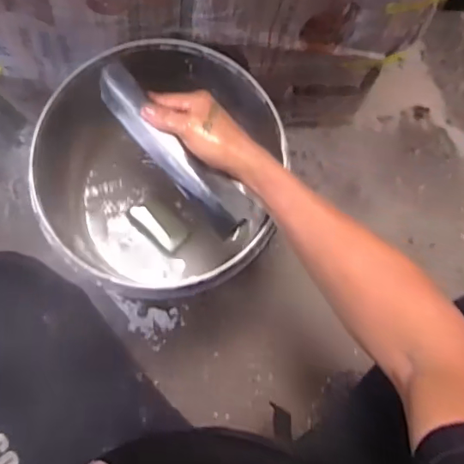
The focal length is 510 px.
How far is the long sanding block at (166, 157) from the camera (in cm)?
57.7
